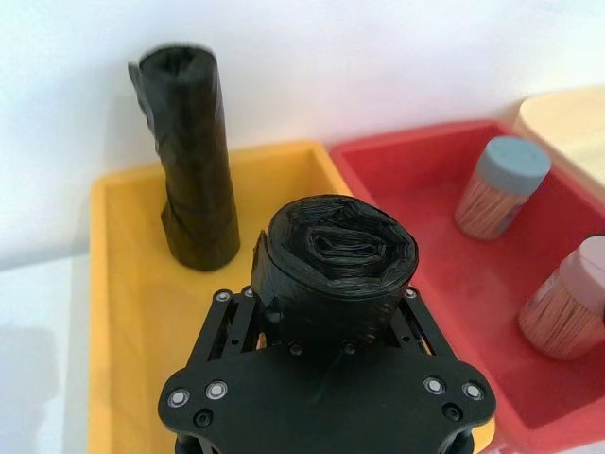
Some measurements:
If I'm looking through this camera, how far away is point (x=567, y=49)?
around 13.8 inches

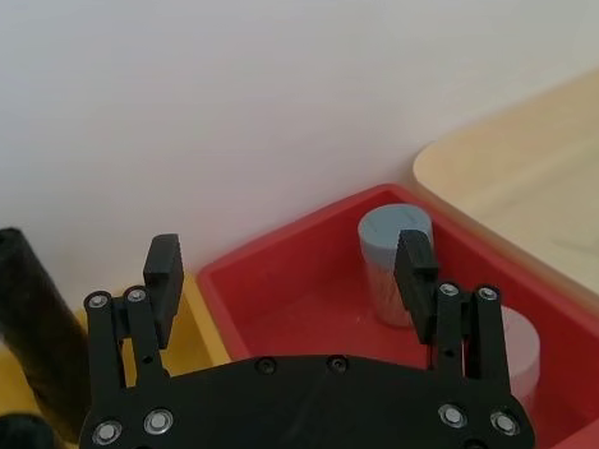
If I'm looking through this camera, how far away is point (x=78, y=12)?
around 11.1 inches

